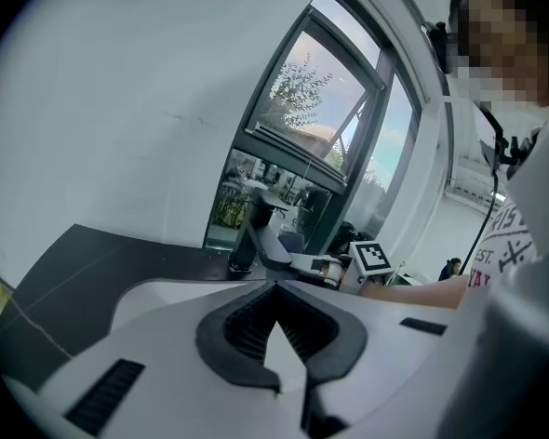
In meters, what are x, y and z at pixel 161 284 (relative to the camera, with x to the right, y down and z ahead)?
(-0.197, 0.115, 0.196)

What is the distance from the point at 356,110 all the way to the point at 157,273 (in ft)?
4.005

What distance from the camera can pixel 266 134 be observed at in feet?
1.760

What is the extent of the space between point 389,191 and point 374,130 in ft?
2.916

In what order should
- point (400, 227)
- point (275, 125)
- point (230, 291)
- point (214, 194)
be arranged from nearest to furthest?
point (230, 291) < point (214, 194) < point (275, 125) < point (400, 227)

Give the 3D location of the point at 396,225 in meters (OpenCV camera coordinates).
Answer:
(1.312, 0.078, 1.228)

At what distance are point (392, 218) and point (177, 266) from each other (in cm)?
179.0

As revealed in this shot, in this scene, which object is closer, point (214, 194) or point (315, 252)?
point (214, 194)

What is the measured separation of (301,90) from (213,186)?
0.683 metres

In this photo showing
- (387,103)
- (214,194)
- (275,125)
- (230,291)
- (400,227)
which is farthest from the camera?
(400,227)

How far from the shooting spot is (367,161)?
0.792m

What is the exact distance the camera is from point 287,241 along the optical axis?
0.883 feet

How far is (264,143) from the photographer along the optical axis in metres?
0.555

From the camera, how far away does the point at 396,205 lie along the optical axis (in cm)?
122.4

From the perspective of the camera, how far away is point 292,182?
80.6 cm

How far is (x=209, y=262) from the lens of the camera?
284mm

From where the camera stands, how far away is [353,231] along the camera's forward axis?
1.292 meters

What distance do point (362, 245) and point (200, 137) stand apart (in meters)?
0.369

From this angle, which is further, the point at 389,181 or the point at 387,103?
the point at 389,181

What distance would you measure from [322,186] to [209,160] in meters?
0.691

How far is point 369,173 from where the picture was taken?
102.9cm

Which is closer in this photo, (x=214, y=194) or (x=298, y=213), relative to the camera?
(x=214, y=194)

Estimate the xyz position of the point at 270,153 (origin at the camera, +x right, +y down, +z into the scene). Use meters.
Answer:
(-0.019, -0.292, 0.587)
